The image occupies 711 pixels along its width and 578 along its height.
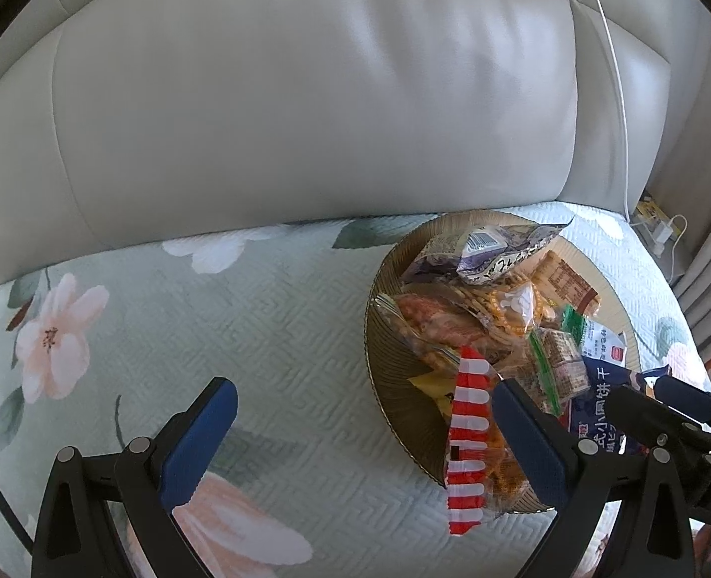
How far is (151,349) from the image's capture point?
259 mm

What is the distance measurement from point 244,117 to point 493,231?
10.16 inches

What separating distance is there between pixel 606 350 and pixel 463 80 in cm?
34.4

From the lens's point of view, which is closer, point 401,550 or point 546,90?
point 401,550

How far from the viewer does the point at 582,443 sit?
6.4cm

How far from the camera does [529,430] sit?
82 mm

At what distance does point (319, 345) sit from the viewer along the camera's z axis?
10.70 inches

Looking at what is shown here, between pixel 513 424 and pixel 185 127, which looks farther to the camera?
pixel 185 127

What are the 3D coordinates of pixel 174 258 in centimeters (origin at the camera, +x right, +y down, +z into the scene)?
(-21.4, -3.7, 32.0)

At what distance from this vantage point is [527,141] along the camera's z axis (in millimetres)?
371

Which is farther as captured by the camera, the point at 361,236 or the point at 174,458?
the point at 361,236

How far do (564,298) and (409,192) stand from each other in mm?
226

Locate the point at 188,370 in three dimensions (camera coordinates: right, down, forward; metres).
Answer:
(-0.155, 0.074, 0.251)

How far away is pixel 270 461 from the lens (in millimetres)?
214

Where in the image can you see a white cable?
(619, 82)

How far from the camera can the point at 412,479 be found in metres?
0.217

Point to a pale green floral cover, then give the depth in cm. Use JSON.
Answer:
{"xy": [216, 317], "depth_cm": 27.9}

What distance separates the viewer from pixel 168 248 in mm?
328

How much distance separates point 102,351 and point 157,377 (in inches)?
3.88
